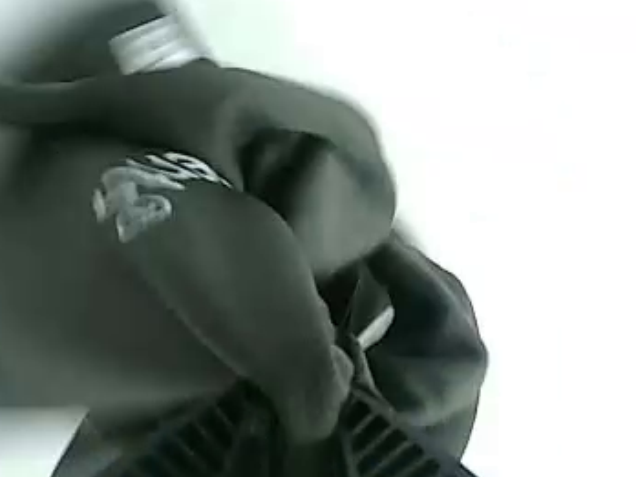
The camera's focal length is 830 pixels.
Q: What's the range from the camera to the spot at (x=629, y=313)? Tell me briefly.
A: 34.3cm, roughly.
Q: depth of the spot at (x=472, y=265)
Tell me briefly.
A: 32.4cm, roughly.
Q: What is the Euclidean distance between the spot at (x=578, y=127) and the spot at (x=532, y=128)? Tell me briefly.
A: Somewhere around 2.1cm.
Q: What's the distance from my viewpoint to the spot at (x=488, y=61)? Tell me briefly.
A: Around 33.0cm.
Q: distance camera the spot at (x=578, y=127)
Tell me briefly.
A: I'd estimate 34.0cm.
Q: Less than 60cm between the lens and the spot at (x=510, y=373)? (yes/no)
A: yes
